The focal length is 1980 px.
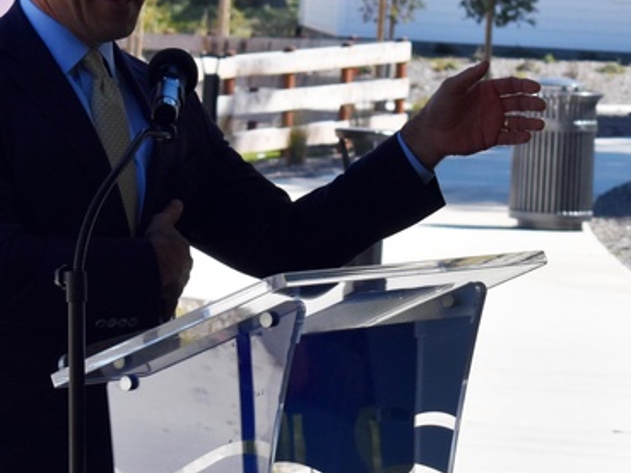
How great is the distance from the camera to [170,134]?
2.81m

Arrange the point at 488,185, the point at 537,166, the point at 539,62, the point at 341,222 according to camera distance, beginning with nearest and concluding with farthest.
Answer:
the point at 341,222
the point at 537,166
the point at 488,185
the point at 539,62

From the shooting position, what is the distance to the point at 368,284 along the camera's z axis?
111 inches

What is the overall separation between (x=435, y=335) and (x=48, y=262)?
23.9 inches

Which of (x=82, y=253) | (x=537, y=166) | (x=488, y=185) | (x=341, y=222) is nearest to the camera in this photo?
(x=82, y=253)

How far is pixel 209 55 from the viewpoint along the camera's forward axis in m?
22.7

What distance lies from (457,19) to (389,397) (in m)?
32.0

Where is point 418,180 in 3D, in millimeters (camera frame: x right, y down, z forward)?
(188, -103, 3619)

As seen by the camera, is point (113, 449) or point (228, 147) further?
point (228, 147)

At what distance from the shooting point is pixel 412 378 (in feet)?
9.97

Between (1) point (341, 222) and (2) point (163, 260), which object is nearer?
(2) point (163, 260)

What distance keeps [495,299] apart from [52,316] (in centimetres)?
921

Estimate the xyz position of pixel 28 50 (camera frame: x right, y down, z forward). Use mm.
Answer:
(-465, -303, 3242)

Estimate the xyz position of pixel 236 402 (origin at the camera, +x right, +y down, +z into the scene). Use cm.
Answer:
(-11, 23, 279)

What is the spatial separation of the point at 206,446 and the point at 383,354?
325 mm

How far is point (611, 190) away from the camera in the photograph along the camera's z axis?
18459 millimetres

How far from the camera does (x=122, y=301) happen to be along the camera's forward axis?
298cm

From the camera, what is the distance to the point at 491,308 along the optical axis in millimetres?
11901

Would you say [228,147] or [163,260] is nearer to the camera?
[163,260]

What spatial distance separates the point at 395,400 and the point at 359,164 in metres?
0.73

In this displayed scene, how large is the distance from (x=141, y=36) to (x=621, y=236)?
21.8 ft

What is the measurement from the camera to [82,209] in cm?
321

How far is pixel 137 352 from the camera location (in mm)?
2726
